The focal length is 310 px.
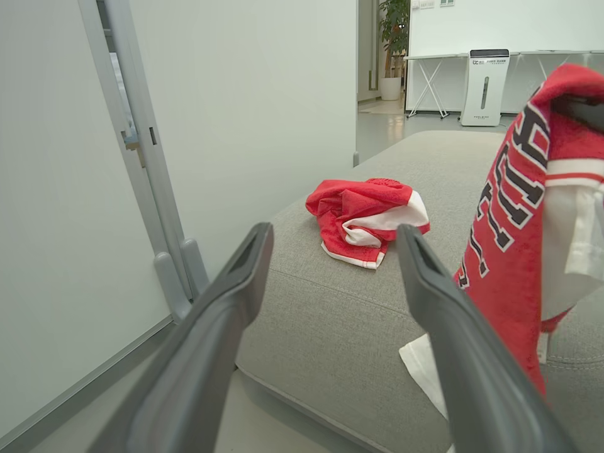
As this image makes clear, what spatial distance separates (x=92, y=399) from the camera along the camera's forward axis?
0.620 meters

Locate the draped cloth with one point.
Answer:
[508,207]

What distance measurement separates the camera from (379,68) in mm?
4388

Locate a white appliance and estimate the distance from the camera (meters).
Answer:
(484, 89), 2.350 meters

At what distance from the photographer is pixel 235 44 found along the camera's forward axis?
28.30 inches

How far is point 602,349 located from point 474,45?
10.292 ft

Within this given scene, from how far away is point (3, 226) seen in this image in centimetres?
45.6

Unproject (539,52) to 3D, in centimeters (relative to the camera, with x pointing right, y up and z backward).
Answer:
(181.2, 133.3, -214.0)

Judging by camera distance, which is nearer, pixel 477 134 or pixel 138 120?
pixel 138 120

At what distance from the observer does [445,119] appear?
322.7 cm

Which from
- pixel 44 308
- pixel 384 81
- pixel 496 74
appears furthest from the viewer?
pixel 384 81

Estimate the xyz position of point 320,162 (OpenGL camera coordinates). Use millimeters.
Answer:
(70, 234, -1129)

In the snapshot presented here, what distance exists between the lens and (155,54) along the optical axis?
1.903 ft

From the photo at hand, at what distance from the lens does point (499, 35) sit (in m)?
2.381

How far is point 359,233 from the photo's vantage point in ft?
1.260

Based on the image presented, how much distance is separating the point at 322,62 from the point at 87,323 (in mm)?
956

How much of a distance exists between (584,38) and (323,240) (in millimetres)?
2856

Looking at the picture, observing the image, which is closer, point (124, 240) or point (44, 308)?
point (44, 308)

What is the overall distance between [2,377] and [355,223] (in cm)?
58.9
